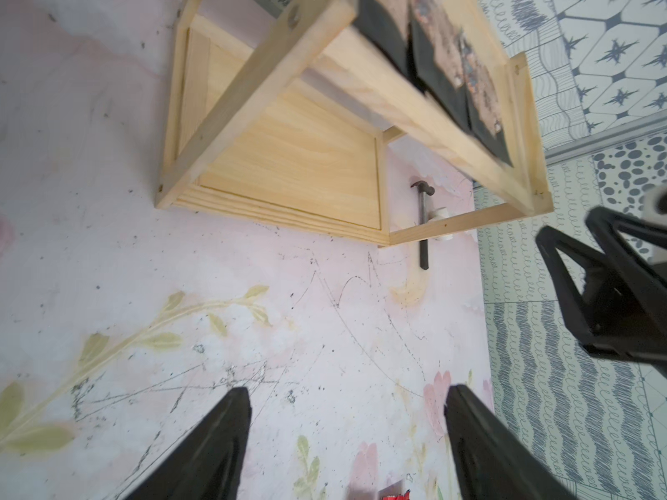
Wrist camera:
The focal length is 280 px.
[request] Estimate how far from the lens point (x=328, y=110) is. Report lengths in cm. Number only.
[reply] 38
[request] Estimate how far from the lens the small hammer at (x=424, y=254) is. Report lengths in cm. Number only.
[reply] 52
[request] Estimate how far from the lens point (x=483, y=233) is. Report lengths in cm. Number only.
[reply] 81
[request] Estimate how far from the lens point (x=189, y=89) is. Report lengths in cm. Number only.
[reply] 26
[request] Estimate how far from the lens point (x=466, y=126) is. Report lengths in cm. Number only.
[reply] 18
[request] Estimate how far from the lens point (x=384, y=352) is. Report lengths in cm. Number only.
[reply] 42
